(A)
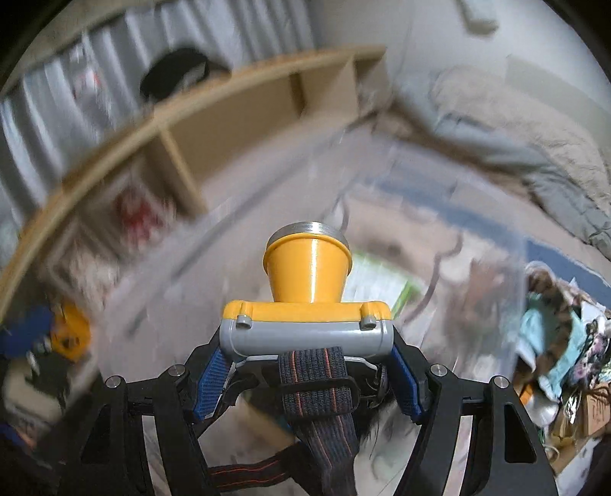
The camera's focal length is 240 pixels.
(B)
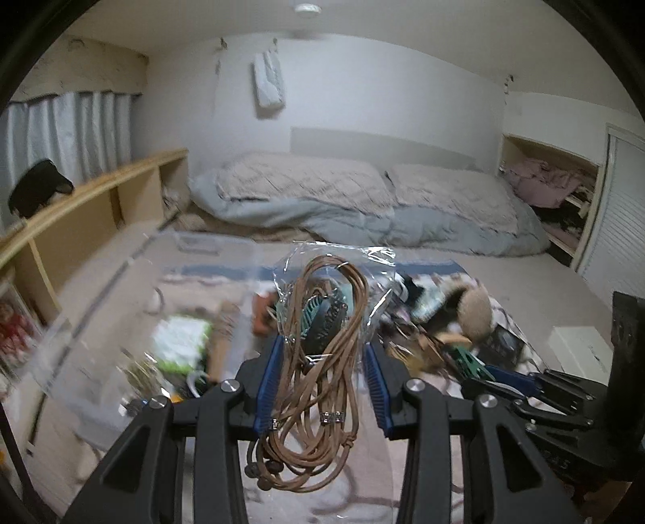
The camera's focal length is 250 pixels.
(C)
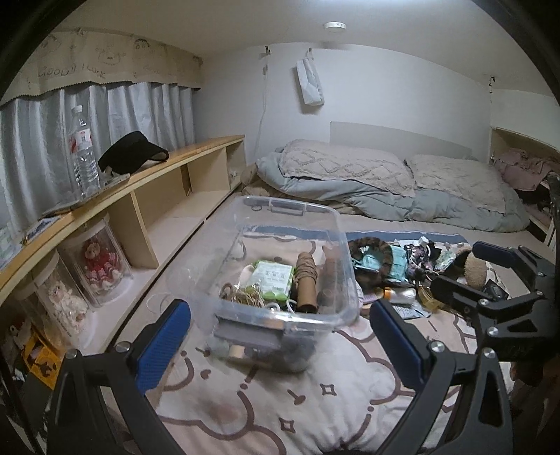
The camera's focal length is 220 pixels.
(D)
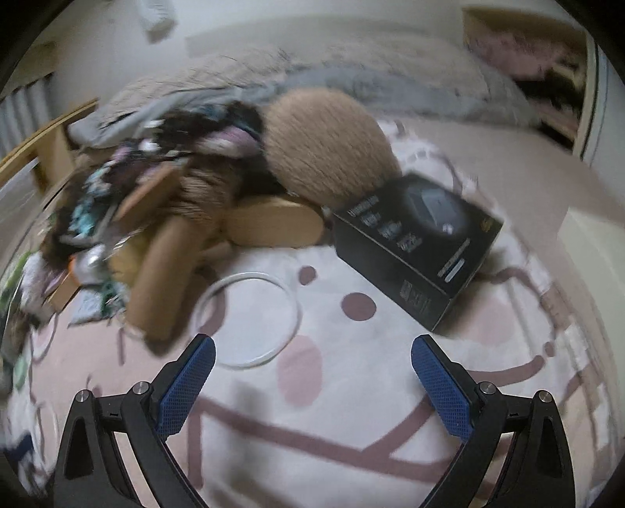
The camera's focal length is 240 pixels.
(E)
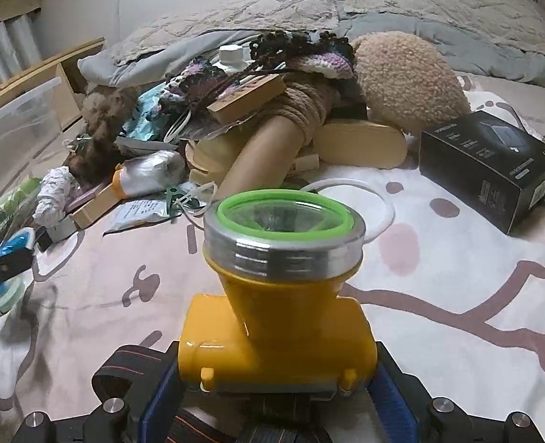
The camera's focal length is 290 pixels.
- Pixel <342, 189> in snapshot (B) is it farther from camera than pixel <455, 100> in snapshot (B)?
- No.
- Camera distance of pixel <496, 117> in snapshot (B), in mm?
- About 1078 millimetres.
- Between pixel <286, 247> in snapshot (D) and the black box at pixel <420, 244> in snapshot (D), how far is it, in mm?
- About 119 millimetres.
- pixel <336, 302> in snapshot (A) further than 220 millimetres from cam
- No.
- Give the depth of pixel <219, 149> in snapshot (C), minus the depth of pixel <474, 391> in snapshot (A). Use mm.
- 976 millimetres.
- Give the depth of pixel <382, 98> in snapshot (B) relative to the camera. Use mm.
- About 1039 millimetres.
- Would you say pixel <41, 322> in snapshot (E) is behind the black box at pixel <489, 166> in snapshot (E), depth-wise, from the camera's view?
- Yes.
